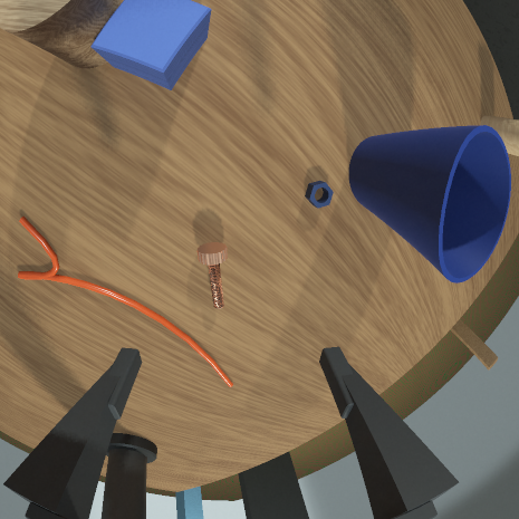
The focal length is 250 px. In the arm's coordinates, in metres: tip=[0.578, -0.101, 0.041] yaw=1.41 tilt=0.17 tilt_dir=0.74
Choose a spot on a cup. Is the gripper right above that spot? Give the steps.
Cup: at (422, 185)
Spot straight below the gripper: (216, 280)
Gap right in the picture ≈ 0.086 m
Gap up in the picture ≈ 0.079 m
Picture right, in the arm's axes = (cos(yaw), sin(yaw)) = (cos(1.41), sin(1.41)) = (0.160, 0.987)
Picture up, in the arm's axes = (-sin(yaw), cos(yaw)) = (-0.987, 0.160)
Move = gap right * picture right + gap up * picture up = 0.086 * (0.160, 0.987) + 0.079 * (-0.987, 0.160) = (-0.064, 0.098) m
Target = tip + move = (0.578, -0.101) + (-0.064, 0.098) = (0.514, -0.003) m
Distance to move = sqrt((-0.064)^2 + 0.098^2) = 0.117 m
Lined up (within 0.02 m)? 0.117 >= 0.02, so no
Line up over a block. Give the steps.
Block: at (154, 38)
Spot straight below the gripper: (216, 280)
Gap right in the picture ≈ -0.028 m
Gap up in the picture ≈ 0.140 m
Picture right, in the arm's axes = (cos(yaw), sin(yaw)) = (cos(1.41), sin(1.41)) = (0.160, 0.987)
Picture up, in the arm's axes = (-sin(yaw), cos(yaw)) = (-0.987, 0.160)
Move = gap right * picture right + gap up * picture up = -0.028 * (0.160, 0.987) + 0.140 * (-0.987, 0.160) = (-0.143, -0.005) m
Target = tip + move = (0.578, -0.101) + (-0.143, -0.005) = (0.435, -0.106) m
Distance to move = sqrt((-0.143)^2 + (-0.005)^2) = 0.143 m
Lined up to begin with (within 0.02 m)? 0.143 >= 0.02, so no
